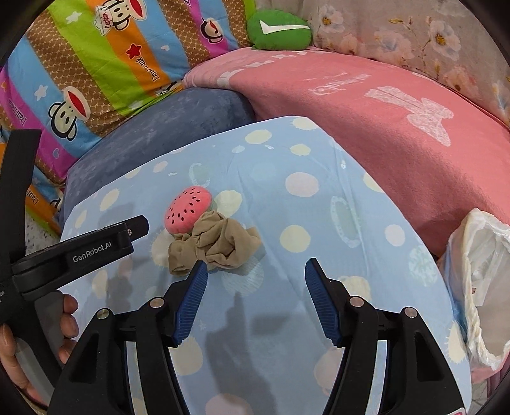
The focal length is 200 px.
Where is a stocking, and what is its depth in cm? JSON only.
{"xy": [216, 244], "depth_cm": 19.0}
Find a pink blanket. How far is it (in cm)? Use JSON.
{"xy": [382, 105], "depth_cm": 29.2}
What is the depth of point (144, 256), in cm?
23.6
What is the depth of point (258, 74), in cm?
50.0
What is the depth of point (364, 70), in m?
0.468
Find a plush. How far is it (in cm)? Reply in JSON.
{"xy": [188, 209], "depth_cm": 22.7}
